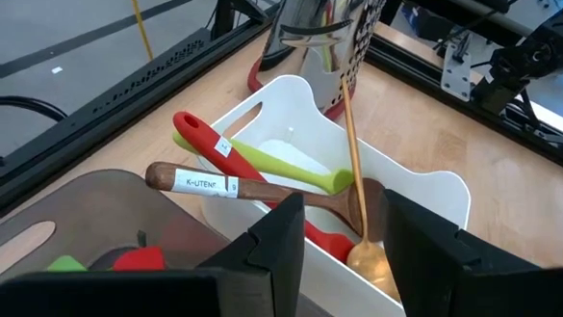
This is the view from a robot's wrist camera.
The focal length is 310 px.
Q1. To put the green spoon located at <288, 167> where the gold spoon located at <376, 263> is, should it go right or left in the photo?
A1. right

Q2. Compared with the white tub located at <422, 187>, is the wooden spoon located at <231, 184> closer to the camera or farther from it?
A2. closer

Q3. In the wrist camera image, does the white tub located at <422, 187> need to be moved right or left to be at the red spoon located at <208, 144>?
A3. left

